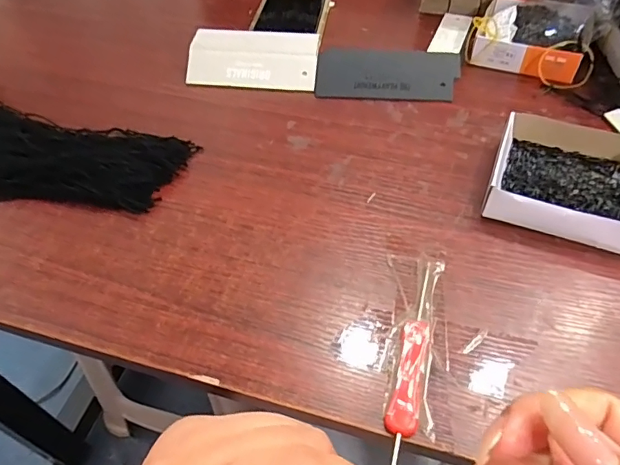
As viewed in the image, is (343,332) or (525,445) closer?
(525,445)

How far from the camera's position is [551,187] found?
0.35 m

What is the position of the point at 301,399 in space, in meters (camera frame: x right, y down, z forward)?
(-0.005, 0.089, 0.253)

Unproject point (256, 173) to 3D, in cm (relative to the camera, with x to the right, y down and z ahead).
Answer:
(-4.3, -4.8, 38.1)

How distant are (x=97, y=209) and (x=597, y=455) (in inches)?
13.13

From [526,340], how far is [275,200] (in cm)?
19.4

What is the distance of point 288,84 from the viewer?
1.489 ft

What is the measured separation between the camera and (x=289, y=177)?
1.232 feet

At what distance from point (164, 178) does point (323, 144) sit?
0.13 m

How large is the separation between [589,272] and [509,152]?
4.47 inches

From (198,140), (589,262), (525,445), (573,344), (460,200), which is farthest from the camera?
(198,140)

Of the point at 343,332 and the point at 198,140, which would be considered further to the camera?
the point at 198,140

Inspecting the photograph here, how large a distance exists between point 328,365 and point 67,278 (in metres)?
0.18

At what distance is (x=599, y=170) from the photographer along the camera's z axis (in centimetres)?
36.4

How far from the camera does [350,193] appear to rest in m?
0.36

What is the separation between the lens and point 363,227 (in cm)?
33.4

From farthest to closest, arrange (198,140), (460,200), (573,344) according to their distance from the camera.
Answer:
(198,140), (460,200), (573,344)

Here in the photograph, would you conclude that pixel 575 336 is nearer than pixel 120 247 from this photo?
Yes

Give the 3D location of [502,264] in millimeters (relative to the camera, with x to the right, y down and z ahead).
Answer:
(126, 21, 310)

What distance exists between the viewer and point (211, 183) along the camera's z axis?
372mm

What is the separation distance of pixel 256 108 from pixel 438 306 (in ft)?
0.85

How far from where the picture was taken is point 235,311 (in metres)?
0.29

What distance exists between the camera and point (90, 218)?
0.34 metres
